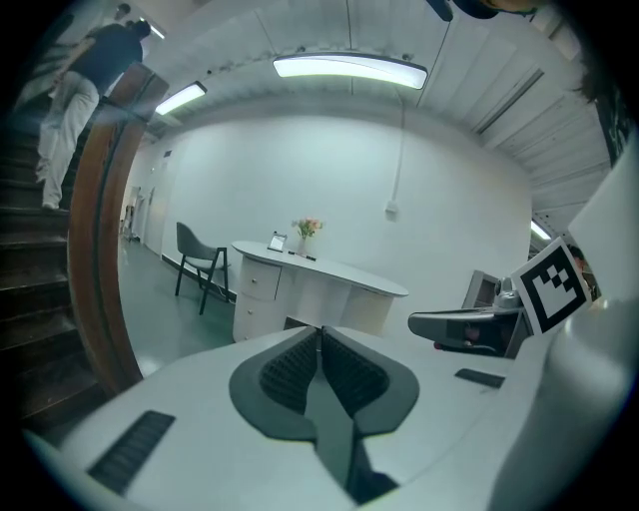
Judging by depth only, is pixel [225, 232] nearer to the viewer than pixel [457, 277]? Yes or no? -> No
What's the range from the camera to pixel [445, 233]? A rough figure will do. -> 1.2 meters
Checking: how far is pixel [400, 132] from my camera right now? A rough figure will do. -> 1.2 meters
